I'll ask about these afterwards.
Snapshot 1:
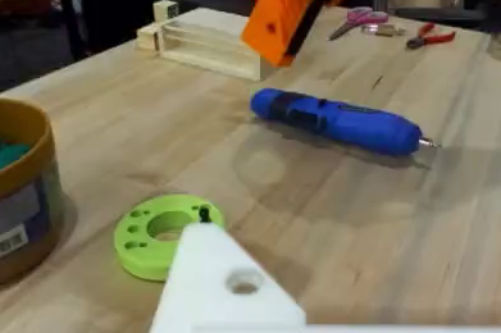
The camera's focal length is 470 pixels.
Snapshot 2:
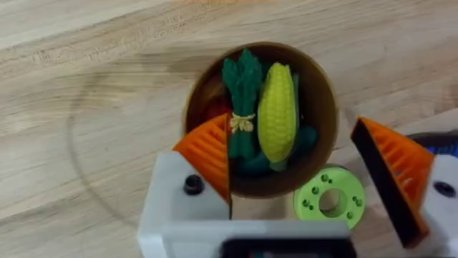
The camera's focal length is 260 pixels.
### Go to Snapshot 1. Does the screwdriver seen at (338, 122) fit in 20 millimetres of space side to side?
no

